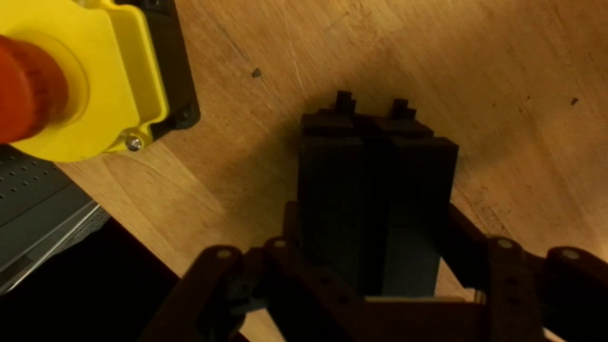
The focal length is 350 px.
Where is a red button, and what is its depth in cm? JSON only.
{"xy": [32, 79], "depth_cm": 12.1}
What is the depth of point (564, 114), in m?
0.215
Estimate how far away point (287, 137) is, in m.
0.227
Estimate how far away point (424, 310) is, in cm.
9.1
